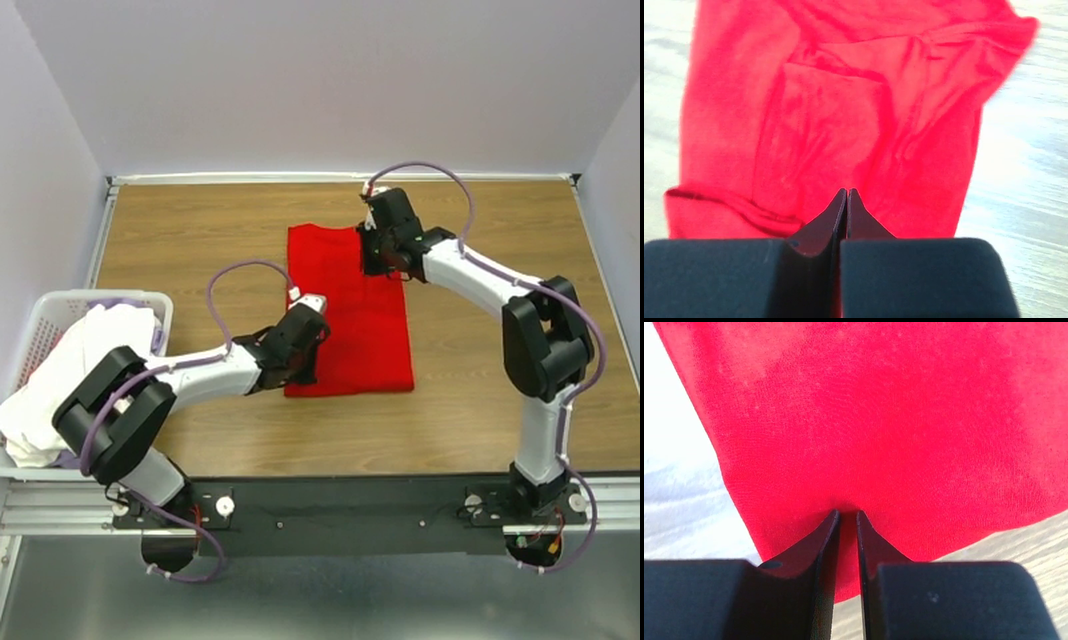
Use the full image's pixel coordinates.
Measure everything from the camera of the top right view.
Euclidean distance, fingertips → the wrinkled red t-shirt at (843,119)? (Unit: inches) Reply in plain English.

About 3.6 in from the wrinkled red t-shirt at (843,119).

